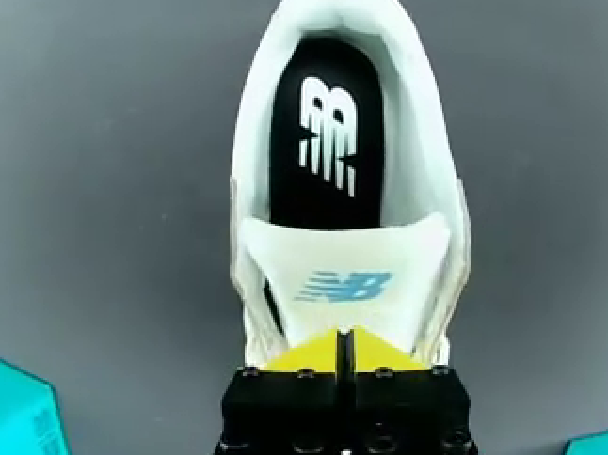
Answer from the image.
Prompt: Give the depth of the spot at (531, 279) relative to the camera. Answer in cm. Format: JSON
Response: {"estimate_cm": 23}

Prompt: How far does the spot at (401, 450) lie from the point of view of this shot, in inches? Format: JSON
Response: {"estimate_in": 3}

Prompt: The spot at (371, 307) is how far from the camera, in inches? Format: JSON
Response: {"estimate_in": 5}

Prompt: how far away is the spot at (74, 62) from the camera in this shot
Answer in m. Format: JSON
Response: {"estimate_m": 0.25}

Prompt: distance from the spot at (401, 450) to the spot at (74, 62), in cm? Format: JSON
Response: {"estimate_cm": 32}

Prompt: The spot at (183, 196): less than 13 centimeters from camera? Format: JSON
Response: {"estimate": false}

